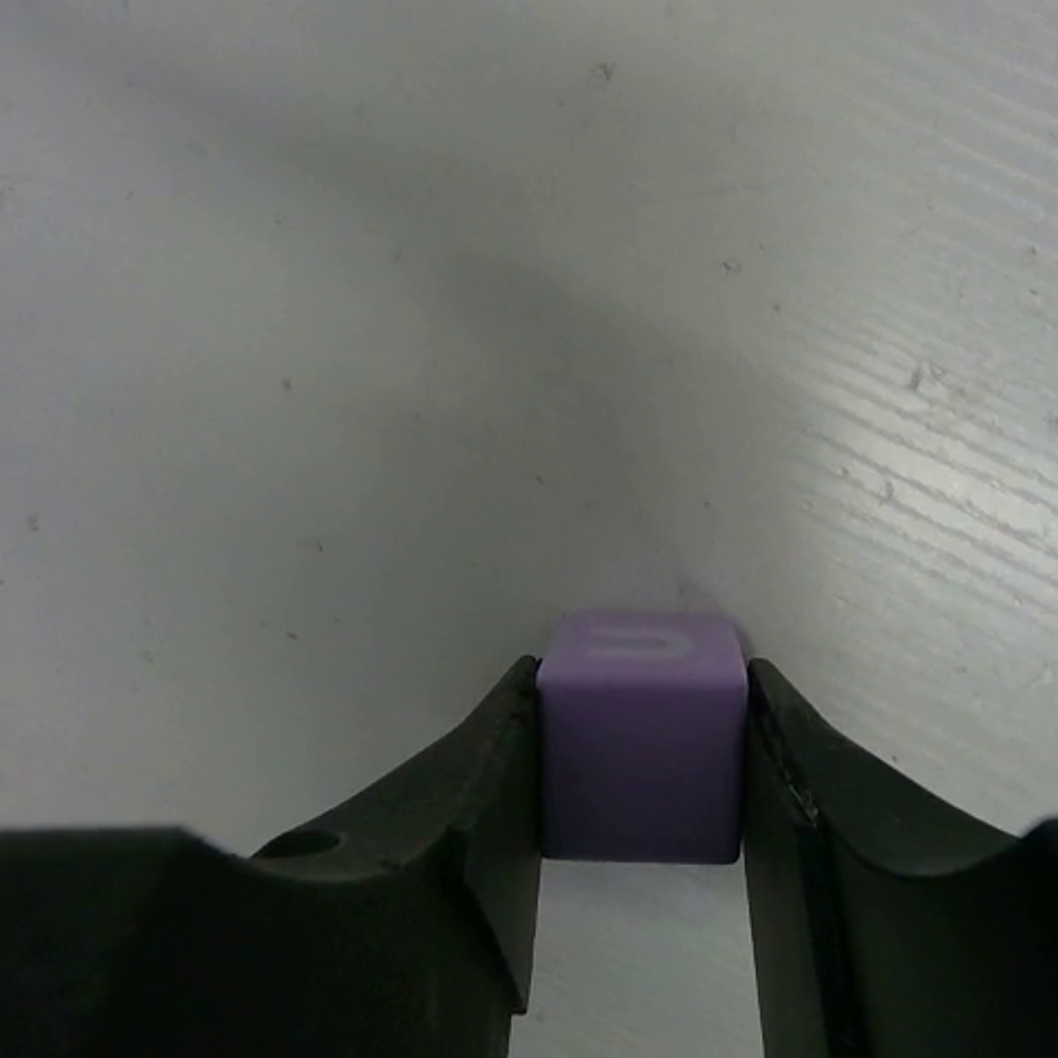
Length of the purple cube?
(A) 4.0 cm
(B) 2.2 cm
A
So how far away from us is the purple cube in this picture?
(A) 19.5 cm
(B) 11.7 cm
B
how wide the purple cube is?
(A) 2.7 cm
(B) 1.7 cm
A
